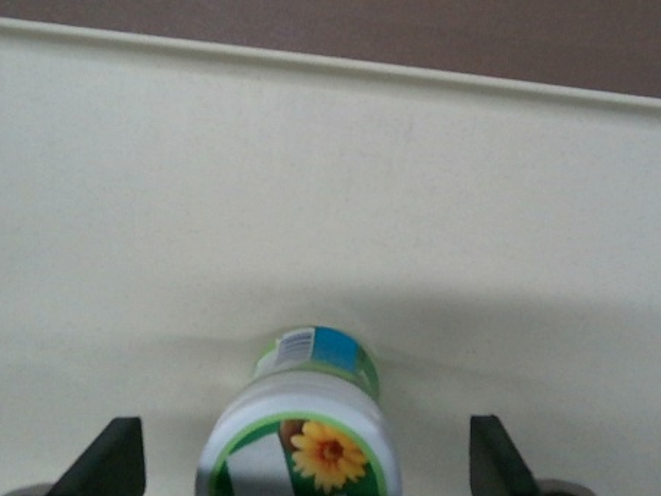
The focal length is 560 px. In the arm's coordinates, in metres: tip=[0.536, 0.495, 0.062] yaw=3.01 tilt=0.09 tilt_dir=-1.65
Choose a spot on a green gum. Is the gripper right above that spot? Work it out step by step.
Green gum: at (300, 475)
Spot straight below the gripper: (309, 420)
Offset right in the picture ≈ -0.003 m
Offset up in the picture ≈ -0.010 m
Picture right, in the arm's axes = (cos(yaw), sin(yaw)) = (cos(3.01), sin(3.01)) = (-0.991, 0.131)
Picture up, in the arm's axes = (-sin(yaw), cos(yaw)) = (-0.131, -0.991)
Move = offset right * picture right + offset up * picture up = -0.003 * (-0.991, 0.131) + (-0.010) * (-0.131, -0.991) = (0.004, 0.010) m
Target = tip + move = (0.536, 0.495) + (0.004, 0.010) = (0.540, 0.505) m
Length of the move = sqrt(0.004^2 + 0.010^2) = 0.011 m
Lined up (within 0.02 m)? 0.011 < 0.02, so yes
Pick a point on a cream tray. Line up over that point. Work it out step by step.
Cream tray: at (526, 244)
Spot straight below the gripper: (309, 420)
Offset right in the picture ≈ 0.082 m
Offset up in the picture ≈ 0.043 m
Picture right, in the arm's axes = (cos(yaw), sin(yaw)) = (cos(3.01), sin(3.01)) = (-0.991, 0.131)
Picture up, in the arm's axes = (-sin(yaw), cos(yaw)) = (-0.131, -0.991)
Move = offset right * picture right + offset up * picture up = 0.082 * (-0.991, 0.131) + 0.043 * (-0.131, -0.991) = (-0.087, -0.032) m
Target = tip + move = (0.536, 0.495) + (-0.087, -0.032) = (0.449, 0.463) m
Length of the move = sqrt((-0.087)^2 + (-0.032)^2) = 0.093 m
Lined up before the move (within 0.02 m)? 0.093 >= 0.02, so no
